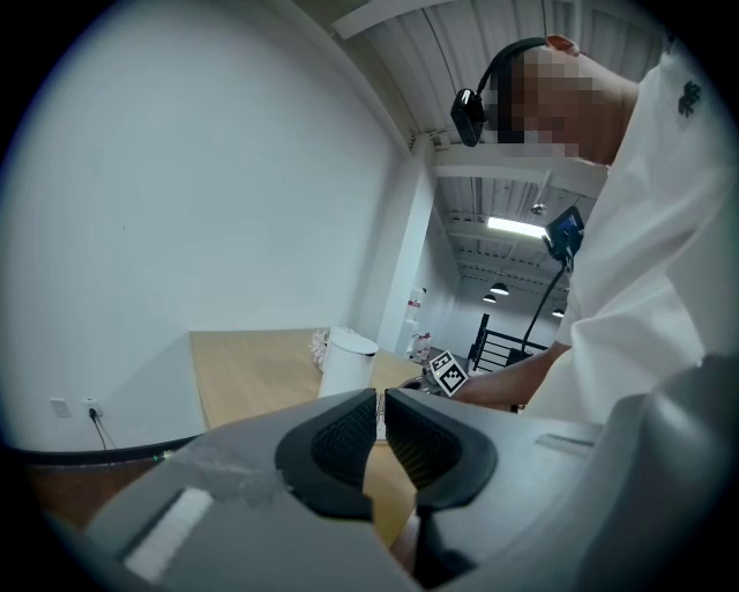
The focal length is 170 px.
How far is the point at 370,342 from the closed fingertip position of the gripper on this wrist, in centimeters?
39.2

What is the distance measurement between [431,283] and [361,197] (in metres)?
2.49

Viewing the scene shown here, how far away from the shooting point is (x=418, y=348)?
10.057ft

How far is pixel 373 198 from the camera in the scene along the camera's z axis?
134.8cm

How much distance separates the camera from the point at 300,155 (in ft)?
2.53

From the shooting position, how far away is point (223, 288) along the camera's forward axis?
26.68 inches

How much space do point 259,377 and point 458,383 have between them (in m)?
0.60

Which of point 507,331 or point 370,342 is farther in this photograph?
point 507,331

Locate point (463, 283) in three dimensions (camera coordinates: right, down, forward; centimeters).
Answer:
(247.2, -36.5, 432.1)

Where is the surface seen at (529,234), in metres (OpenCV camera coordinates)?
(2.044, -0.818, 1.715)

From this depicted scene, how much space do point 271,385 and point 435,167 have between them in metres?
2.32

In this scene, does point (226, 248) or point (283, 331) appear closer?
point (226, 248)

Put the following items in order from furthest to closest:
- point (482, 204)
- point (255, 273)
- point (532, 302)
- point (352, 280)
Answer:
point (532, 302) → point (482, 204) → point (352, 280) → point (255, 273)

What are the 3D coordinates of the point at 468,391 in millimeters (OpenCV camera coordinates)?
(239, 231, 366)

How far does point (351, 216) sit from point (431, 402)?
1.32m

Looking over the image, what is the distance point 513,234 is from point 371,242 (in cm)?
298.5

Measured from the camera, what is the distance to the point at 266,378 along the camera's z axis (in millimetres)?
509

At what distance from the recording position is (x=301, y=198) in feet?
2.87

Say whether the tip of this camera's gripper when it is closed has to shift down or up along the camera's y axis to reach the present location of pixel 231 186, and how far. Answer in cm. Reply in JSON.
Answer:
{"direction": "up", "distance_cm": 55.0}

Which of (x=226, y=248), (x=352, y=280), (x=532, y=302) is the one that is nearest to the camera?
(x=226, y=248)

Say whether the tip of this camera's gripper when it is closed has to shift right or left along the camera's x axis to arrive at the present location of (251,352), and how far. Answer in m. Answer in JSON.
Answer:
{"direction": "left", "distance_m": 0.513}

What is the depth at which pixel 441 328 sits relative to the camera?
4.26 meters

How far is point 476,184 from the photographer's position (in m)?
2.01

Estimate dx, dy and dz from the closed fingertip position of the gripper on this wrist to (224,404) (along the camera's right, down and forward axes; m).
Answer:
(-0.390, 0.225, 0.223)

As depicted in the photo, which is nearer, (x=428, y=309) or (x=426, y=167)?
(x=426, y=167)

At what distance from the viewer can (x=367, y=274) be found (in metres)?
1.56

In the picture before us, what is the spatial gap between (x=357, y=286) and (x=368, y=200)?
0.72 metres
